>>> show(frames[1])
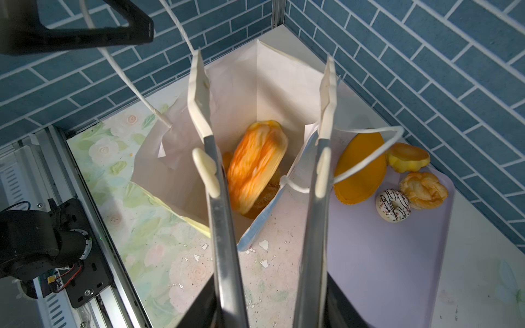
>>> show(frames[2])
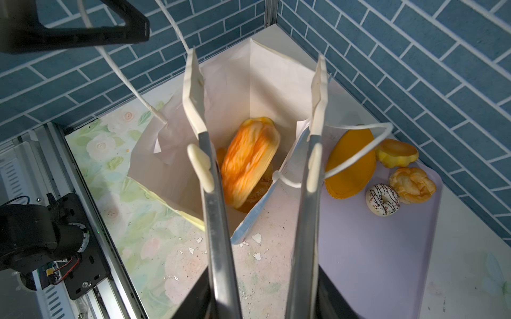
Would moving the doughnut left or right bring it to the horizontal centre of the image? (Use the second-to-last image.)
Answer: left
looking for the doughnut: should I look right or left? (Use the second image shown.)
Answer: right
